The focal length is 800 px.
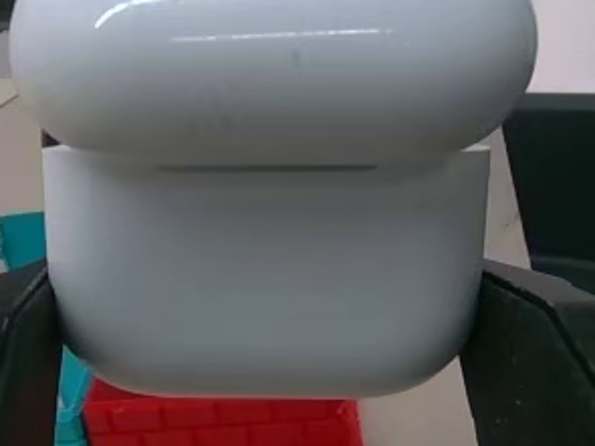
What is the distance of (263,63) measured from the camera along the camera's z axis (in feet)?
0.230

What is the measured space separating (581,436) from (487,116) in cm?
2.9

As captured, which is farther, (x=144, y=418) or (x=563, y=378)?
(x=144, y=418)

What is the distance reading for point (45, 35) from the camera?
6.8cm

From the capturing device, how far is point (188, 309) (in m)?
0.086

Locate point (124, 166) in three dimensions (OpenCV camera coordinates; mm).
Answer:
(-18, -6, 80)

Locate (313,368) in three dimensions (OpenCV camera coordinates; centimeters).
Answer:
(0.2, 1.6, 8.8)

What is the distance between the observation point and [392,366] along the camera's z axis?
8.8 centimetres

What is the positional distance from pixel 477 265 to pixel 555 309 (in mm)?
12

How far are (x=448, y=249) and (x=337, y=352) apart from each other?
0.016 meters

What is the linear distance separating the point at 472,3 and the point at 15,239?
28.0cm

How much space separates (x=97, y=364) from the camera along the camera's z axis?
3.48 inches

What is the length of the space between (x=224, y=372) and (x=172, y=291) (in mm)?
11

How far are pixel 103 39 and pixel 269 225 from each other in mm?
27

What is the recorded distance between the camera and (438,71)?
0.071 metres

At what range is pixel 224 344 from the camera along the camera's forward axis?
0.087 m

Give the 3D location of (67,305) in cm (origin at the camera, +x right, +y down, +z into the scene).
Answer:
(-2.6, 0.9, 8.7)

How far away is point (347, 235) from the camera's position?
84mm

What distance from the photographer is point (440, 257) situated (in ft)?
0.282

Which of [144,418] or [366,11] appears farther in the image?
[144,418]

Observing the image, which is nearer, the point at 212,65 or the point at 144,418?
the point at 212,65
